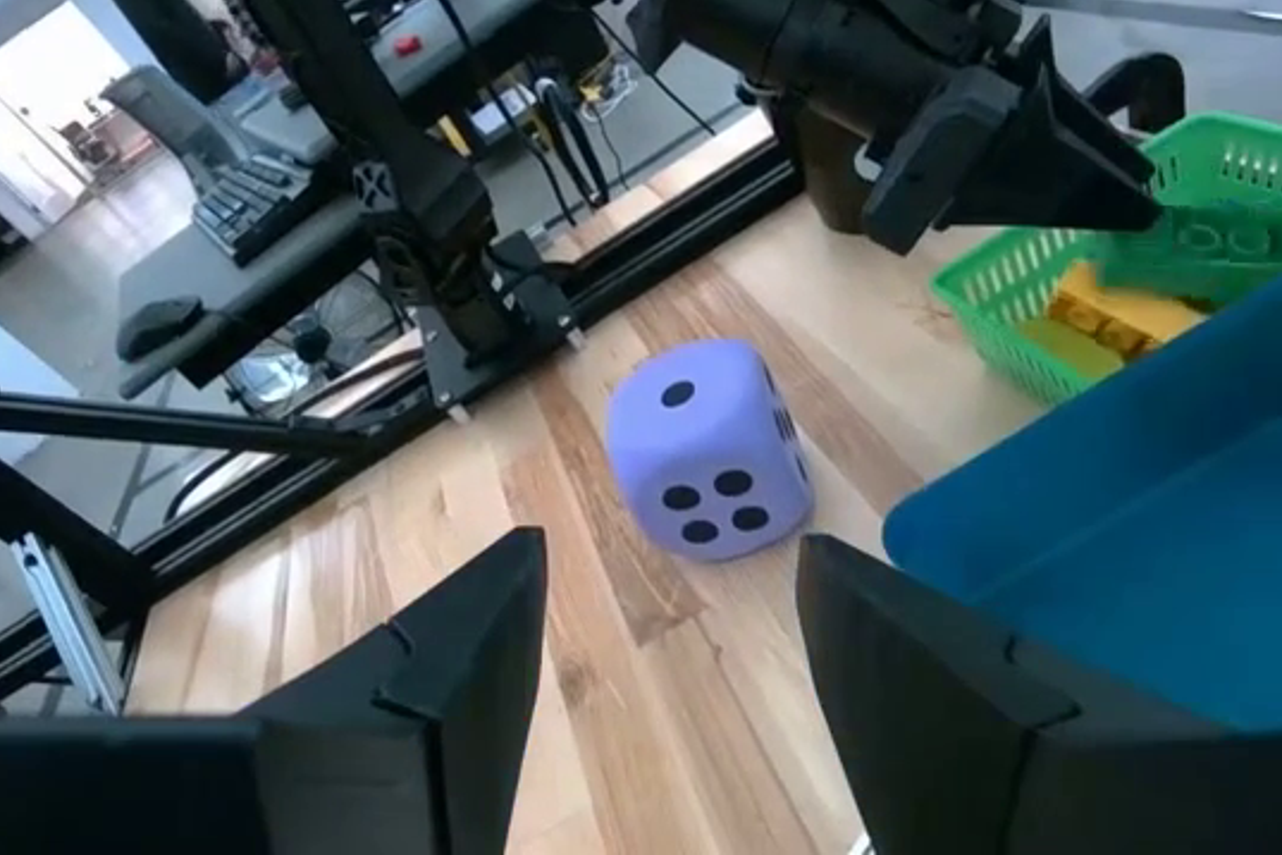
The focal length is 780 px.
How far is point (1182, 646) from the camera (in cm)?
26.7
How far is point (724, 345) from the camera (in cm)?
37.4
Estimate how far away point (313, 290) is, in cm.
91.5
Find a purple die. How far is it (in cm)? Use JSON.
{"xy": [715, 450], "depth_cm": 33.7}
